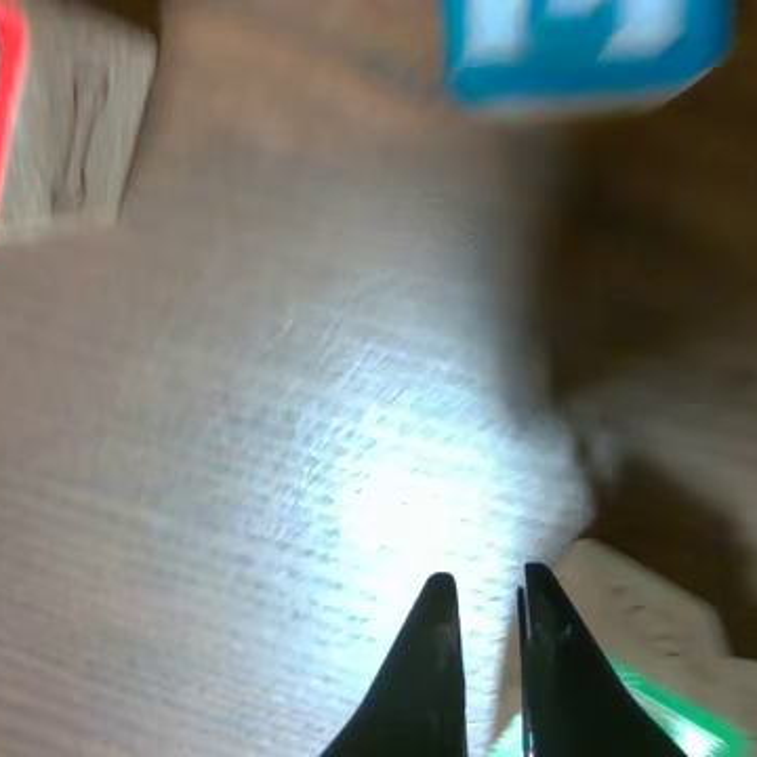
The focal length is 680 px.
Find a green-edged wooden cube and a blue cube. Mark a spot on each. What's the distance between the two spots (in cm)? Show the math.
Green-edged wooden cube: pixel (648, 644), depth ≈ 12.0 cm
Blue cube: pixel (583, 43), depth ≈ 7.4 cm
Gap in the image plane ≈ 8.6 cm
Depth gap = 12.0 − 7.4 = 4.6 cm
Total distance = √(gap in the image plane² + depth gap²) = √(8.6² + 4.6²) = 9.8 cm
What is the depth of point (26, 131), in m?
0.09
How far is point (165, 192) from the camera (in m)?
0.12
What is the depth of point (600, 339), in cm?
11.6
